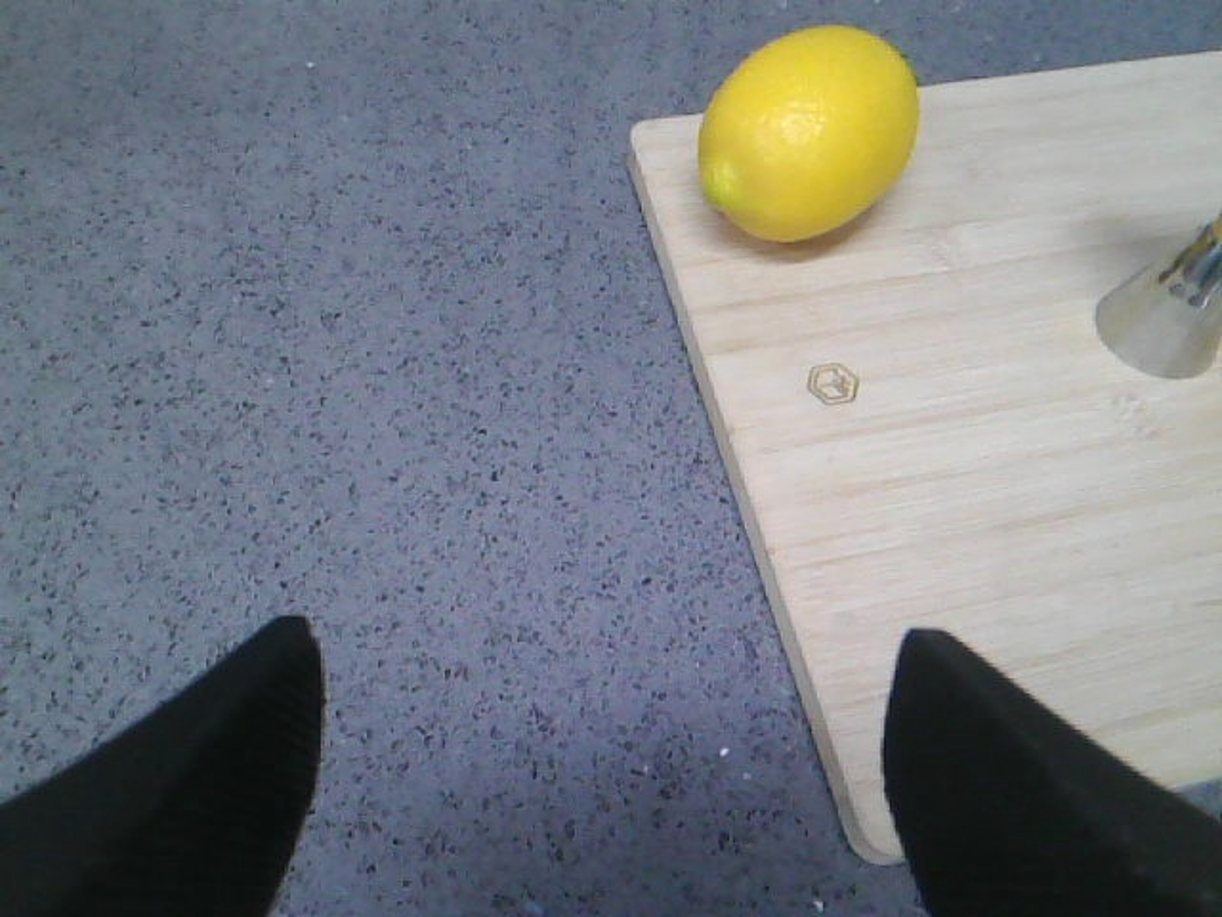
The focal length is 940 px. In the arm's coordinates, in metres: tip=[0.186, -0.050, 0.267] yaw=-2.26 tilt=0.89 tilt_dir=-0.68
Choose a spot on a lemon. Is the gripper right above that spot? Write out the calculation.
Lemon: at (808, 132)
Going straight down, the gripper lands at: (591, 848)
Error right in the image: about 0.063 m
Error up in the image: about 0.201 m
Image right, in the arm's axes = (cos(yaw), sin(yaw)) = (cos(-2.26), sin(-2.26)) = (-0.636, -0.772)
Image up, in the arm's axes = (-sin(yaw), cos(yaw)) = (0.772, -0.636)
Move = error right * image right + error up * image up = 0.063 * (-0.636, -0.772) + 0.201 * (0.772, -0.636) = (0.115, -0.176) m
New position = tip + move = (0.186, -0.050) + (0.115, -0.176) = (0.301, -0.226) m
Length of the move = sqrt(0.115^2 + (-0.176)^2) = 0.210 m
Lined up (within 0.02 m)? 0.210 >= 0.02, so no
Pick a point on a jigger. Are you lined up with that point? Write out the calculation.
Jigger: at (1159, 319)
Going straight down, the gripper lands at: (591, 848)
Error right in the image: about 0.182 m
Error up in the image: about 0.159 m
Image right, in the arm's axes = (cos(yaw), sin(yaw)) = (cos(-2.26), sin(-2.26)) = (-0.636, -0.772)
Image up, in the arm's axes = (-sin(yaw), cos(yaw)) = (0.772, -0.636)
Move = error right * image right + error up * image up = 0.182 * (-0.636, -0.772) + 0.159 * (0.772, -0.636) = (0.007, -0.242) m
New position = tip + move = (0.186, -0.050) + (0.007, -0.242) = (0.193, -0.292) m
Length of the move = sqrt(0.007^2 + (-0.242)^2) = 0.242 m
Lined up (within 0.02 m)? 0.242 >= 0.02, so no
